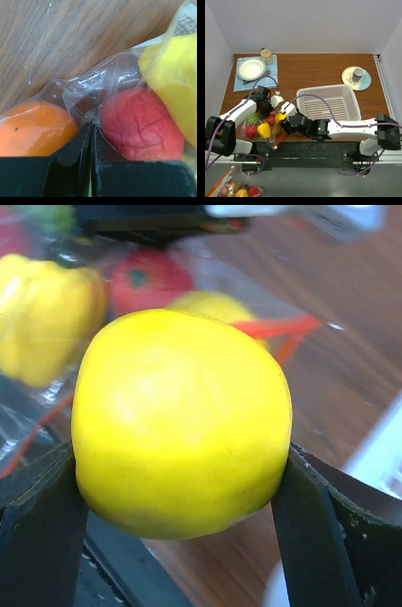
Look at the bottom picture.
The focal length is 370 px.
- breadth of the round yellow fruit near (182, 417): 67 mm
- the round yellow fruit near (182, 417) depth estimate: 98 mm
